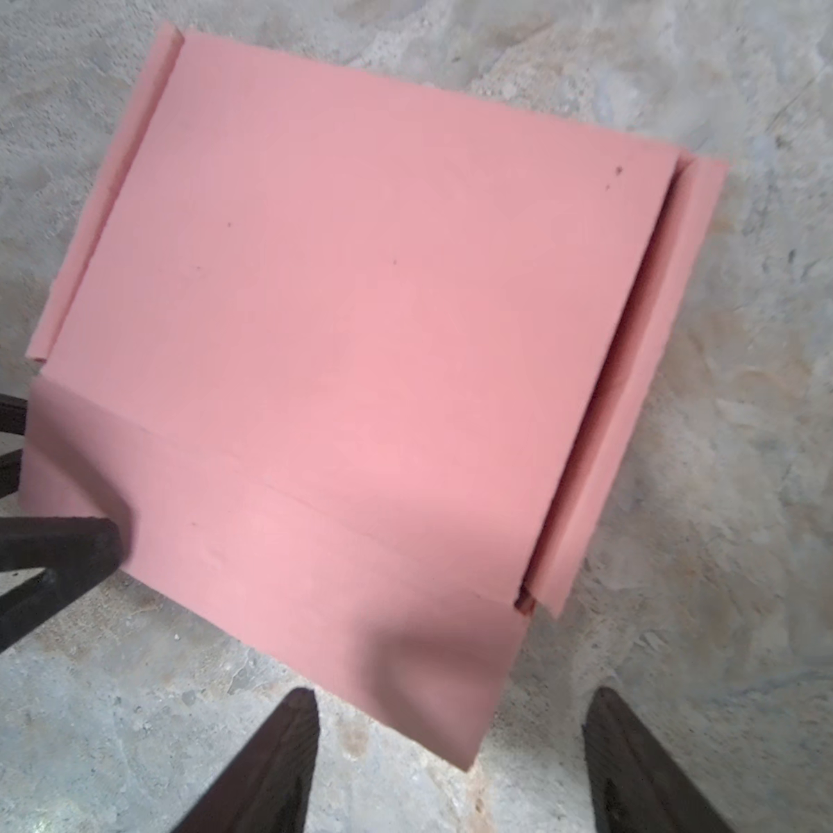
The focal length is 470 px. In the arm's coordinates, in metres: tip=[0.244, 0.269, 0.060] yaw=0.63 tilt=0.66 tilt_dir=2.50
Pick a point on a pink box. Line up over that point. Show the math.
Pink box: pixel (352, 331)
Where the gripper would land: (446, 698)
Offset right in the picture ≈ -0.022 m
Offset up in the picture ≈ 0.080 m
Picture right, in the arm's axes = (cos(yaw), sin(yaw)) = (cos(0.63), sin(0.63)) = (0.808, 0.589)
Picture up, in the arm's axes = (-sin(yaw), cos(yaw)) = (-0.589, 0.808)
Move = offset right × picture right + offset up × picture up = -0.022 × (0.808, 0.589) + 0.080 × (-0.589, 0.808) = (-0.065, 0.052) m
New position = tip + move = (0.244, 0.269) + (-0.065, 0.052) = (0.179, 0.321) m
Length of the move = √((-0.065)² + 0.052²) = 0.083 m
Lined up to begin with (within 0.02 m)? 0.083 ≥ 0.02, so no
